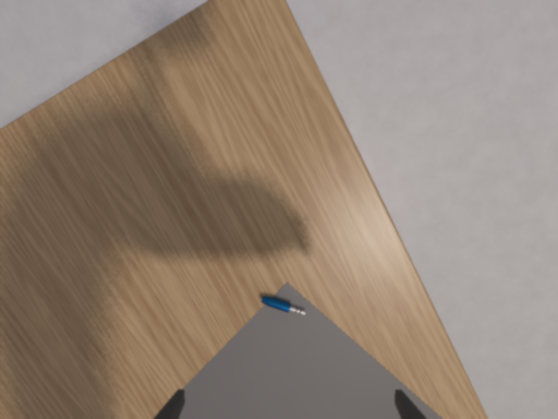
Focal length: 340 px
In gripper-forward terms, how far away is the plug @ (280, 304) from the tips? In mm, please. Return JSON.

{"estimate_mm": 117}

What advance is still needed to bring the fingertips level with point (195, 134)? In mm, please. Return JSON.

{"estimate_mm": 123}

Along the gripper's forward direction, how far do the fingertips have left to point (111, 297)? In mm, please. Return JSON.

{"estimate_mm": 129}

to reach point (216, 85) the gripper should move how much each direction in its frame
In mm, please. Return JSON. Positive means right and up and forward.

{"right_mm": -55, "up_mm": 164, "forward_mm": 121}

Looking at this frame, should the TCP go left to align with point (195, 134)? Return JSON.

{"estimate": true}

